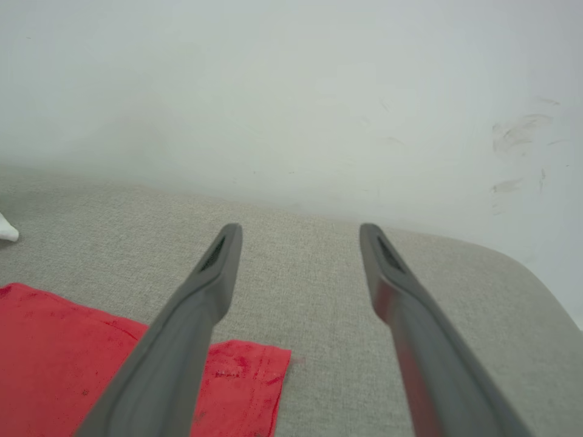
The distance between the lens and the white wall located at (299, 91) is 47.9 centimetres.
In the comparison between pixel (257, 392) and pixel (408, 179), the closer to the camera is pixel (257, 392).
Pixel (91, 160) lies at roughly 62.7 centimetres from the camera.
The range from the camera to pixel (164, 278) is 26.9 centimetres.
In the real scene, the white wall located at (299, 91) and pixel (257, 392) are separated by 43.1 centimetres, point to point.
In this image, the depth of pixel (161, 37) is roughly 47.3 centimetres.
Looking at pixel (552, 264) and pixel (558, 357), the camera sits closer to pixel (558, 357).
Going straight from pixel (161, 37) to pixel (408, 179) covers 47.7 centimetres.
